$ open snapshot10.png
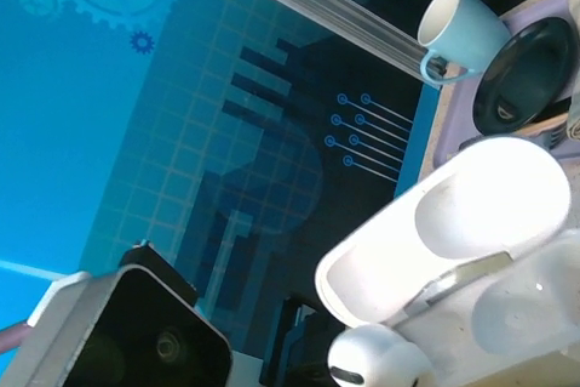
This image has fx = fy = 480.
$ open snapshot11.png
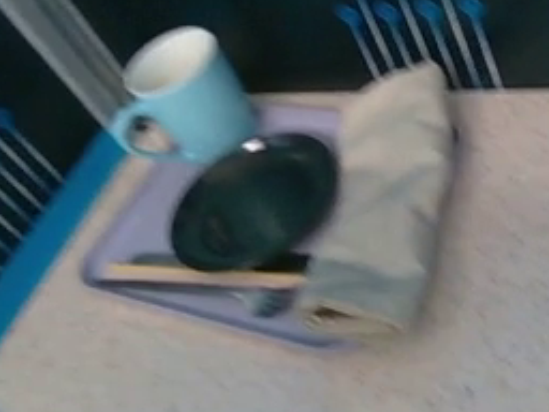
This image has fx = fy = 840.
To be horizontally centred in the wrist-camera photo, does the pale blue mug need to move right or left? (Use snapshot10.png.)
left
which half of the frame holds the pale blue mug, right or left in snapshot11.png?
left
